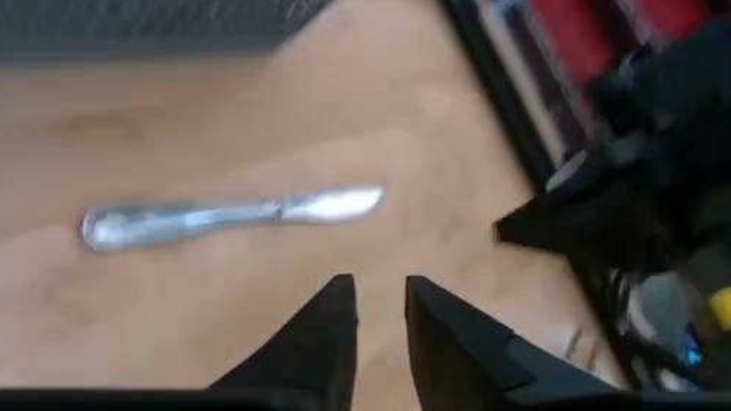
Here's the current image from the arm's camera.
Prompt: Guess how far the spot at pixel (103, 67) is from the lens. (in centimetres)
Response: Depth: 23 cm.

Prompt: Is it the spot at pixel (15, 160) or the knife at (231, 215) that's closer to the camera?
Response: I'd say the spot at pixel (15, 160).

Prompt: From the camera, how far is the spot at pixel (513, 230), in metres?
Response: Looks like 0.27 m.

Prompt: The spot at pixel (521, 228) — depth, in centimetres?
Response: The spot at pixel (521, 228) sits about 27 cm away.

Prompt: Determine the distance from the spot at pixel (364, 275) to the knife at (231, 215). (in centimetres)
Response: 10 cm or so.

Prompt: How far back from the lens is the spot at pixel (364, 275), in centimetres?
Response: Maybe 32 cm.

